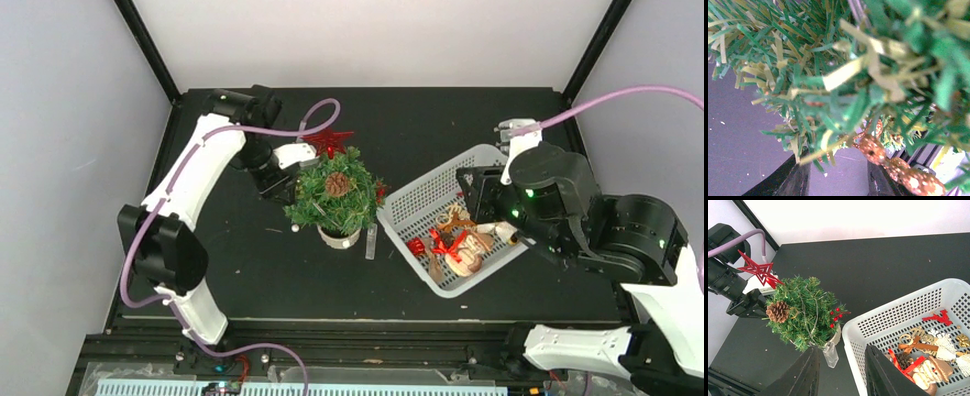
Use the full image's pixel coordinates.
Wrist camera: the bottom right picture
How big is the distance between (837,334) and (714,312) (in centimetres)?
58.8

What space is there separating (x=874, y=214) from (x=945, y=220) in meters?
0.260

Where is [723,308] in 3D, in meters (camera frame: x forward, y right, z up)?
(0.744, -0.533, -0.048)

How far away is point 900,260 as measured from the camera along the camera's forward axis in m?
0.625

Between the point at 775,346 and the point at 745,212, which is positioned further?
the point at 745,212

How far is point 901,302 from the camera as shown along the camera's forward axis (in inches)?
17.00

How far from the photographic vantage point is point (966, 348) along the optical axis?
1.351 ft

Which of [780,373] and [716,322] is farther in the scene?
[716,322]

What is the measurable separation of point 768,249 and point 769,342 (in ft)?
1.939

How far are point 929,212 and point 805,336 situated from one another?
2.012ft

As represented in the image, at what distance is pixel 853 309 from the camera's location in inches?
22.93

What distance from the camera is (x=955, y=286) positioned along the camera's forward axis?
410 millimetres

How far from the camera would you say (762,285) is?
0.357 meters

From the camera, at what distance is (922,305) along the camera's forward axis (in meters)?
0.453

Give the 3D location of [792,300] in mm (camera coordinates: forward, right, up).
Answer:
(333, -94, -4)

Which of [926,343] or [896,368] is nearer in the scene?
[896,368]

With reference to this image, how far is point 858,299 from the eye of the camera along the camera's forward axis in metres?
0.598
